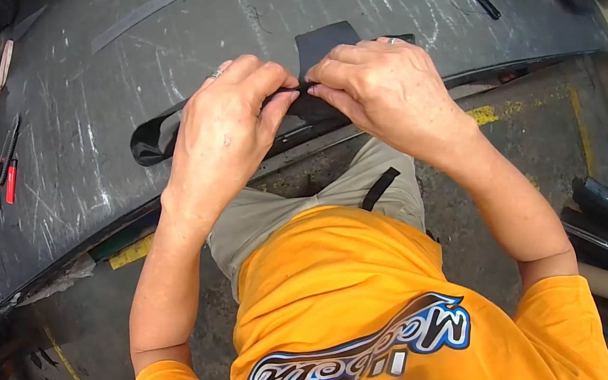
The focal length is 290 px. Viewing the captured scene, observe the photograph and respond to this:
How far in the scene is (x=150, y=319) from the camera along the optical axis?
0.854 feet

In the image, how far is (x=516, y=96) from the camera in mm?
1185

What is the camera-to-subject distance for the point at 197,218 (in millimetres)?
220

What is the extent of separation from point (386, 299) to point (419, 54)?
234 millimetres

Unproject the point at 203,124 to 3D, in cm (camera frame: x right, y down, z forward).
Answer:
(-7.2, -4.8, 19.9)

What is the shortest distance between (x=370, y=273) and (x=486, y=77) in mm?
1134

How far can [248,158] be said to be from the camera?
22.0 cm

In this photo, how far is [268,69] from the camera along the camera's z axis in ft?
0.69

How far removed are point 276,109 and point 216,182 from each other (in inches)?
3.22

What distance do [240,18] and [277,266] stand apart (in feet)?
1.05

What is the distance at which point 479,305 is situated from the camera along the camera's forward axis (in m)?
0.25

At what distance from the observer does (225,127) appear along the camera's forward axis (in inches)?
7.85

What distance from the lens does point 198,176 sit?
209 millimetres

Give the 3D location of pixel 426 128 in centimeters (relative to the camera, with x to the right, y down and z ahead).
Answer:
(9.5, -5.0, 21.1)

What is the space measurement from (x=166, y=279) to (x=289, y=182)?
1.00 m

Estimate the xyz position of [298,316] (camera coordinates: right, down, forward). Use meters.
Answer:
(-0.007, 0.133, 0.289)

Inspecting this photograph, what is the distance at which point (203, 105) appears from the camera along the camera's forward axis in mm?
196
